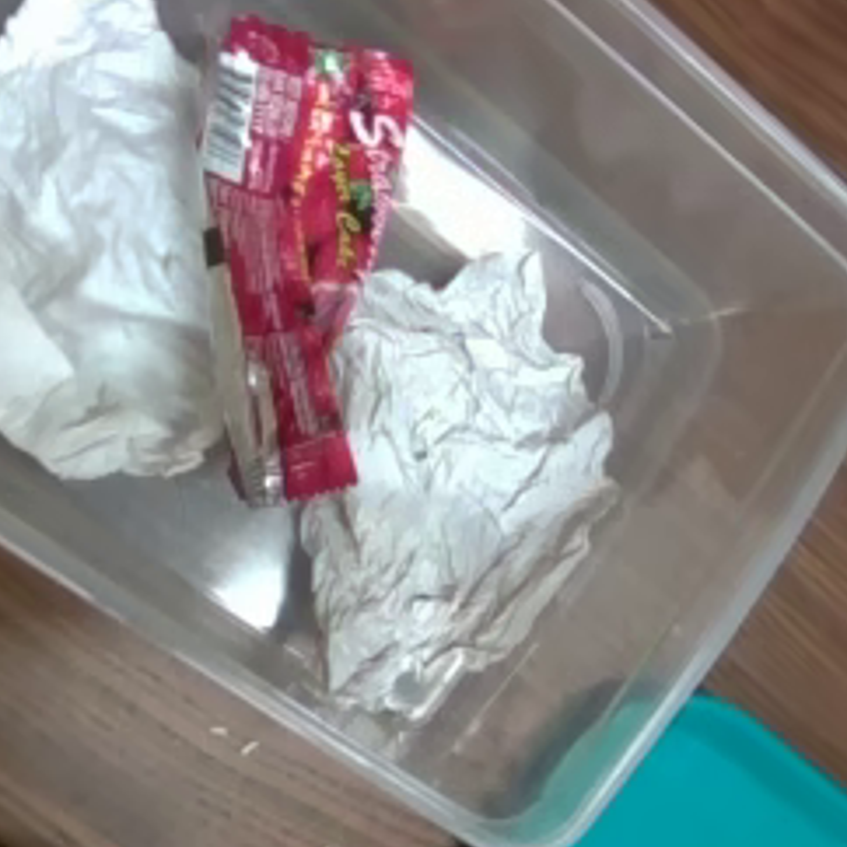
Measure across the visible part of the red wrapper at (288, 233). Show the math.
True size: about 13.3 cm
Edges: (248, 498), (317, 45)
Size in the image = sqrt((317 - 248)^2 + (498 - 45)^2) = 458 px
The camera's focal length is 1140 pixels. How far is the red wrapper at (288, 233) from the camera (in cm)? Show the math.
Depth = focal length * true size / size in the image = 1140 * 13.3 / 458 = 33.1 cm
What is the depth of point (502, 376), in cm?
35.3
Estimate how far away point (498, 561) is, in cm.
35.8
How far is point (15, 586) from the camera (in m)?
0.352
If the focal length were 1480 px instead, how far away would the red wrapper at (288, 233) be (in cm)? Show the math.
Depth = focal length * true size / size in the image = 1480 * 13.3 / 458 = 43.0 cm
